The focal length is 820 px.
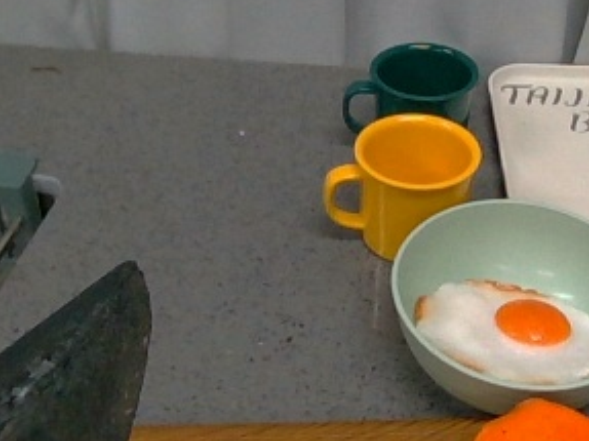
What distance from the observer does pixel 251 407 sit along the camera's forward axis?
0.438 m

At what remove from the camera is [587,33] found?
2.166 feet

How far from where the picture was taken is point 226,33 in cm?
71.9

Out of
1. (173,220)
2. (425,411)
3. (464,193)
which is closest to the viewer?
(425,411)

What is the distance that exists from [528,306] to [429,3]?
327mm

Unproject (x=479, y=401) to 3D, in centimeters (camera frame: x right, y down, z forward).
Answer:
(9.0, 8.7, 39.7)

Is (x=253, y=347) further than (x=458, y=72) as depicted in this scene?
No

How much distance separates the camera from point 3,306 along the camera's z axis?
0.507 m

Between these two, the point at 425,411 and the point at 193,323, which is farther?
the point at 193,323

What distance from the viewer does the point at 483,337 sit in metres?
0.428

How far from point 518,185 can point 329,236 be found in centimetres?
14.6

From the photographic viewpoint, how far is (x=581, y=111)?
64.7cm

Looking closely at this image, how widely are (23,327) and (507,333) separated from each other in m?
0.270

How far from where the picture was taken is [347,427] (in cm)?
41.0

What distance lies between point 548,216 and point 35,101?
43.2 cm

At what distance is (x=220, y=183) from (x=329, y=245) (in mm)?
103

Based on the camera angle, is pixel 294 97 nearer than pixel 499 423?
No

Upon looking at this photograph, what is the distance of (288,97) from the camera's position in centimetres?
68.6

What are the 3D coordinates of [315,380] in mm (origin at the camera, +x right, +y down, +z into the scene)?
(12, 84, 447)

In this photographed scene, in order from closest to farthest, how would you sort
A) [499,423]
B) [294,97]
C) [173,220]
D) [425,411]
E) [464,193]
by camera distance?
[499,423] → [425,411] → [464,193] → [173,220] → [294,97]

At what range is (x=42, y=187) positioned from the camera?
61.0cm

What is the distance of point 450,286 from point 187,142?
0.260 metres

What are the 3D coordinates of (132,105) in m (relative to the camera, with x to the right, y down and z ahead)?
(-0.129, -0.094, 0.681)
